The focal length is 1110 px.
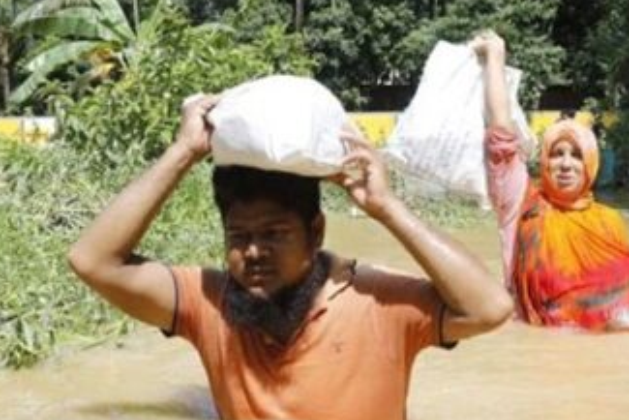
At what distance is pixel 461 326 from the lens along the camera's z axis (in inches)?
90.9

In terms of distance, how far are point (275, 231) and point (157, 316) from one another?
39 centimetres

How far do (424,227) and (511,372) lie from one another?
223cm

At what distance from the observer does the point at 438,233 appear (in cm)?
230

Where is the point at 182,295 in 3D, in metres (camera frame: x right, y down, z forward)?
(-0.30, 0.20, 2.54)

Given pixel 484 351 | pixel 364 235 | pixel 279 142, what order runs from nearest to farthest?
pixel 279 142
pixel 484 351
pixel 364 235

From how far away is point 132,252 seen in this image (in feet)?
8.24

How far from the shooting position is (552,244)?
5125 mm

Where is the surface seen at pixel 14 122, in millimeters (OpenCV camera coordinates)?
(-5302, -1535, 19904)

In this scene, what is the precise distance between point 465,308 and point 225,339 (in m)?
0.59

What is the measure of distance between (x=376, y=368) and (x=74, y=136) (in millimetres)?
7559

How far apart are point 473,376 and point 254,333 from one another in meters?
1.99

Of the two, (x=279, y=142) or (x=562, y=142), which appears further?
(x=562, y=142)

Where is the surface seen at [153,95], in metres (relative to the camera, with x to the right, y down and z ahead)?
(-1.41, -1.00, 9.84)

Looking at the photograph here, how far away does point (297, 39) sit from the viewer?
13.5 meters

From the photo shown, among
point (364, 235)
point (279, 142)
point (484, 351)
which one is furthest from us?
point (364, 235)

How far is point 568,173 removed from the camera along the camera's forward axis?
16.4 ft

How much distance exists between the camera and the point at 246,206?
2341 mm

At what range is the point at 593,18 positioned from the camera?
30.0m

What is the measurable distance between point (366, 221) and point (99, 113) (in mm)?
3559

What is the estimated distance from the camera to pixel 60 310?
5.11 m

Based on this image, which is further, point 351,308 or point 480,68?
point 480,68

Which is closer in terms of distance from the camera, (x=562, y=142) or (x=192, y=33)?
(x=562, y=142)
